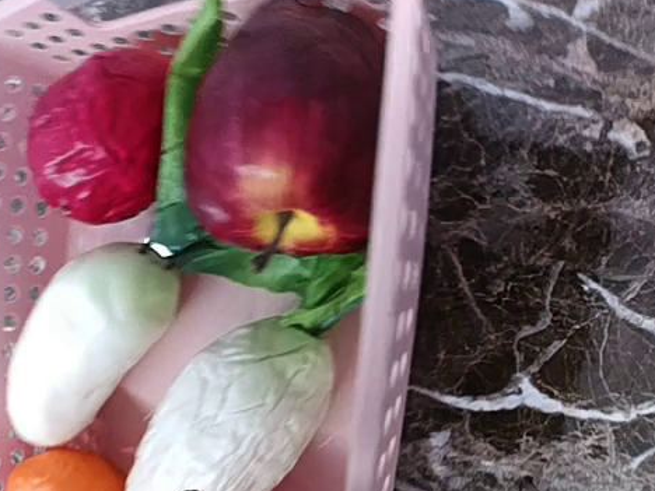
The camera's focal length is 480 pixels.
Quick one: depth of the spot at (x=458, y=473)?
About 0.164 metres
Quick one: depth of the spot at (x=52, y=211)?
About 0.228 metres
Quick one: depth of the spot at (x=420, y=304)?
About 0.174 metres
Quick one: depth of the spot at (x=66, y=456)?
About 0.189 metres
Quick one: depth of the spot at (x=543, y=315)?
About 0.158 metres
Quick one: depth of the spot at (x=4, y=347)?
About 0.202 metres
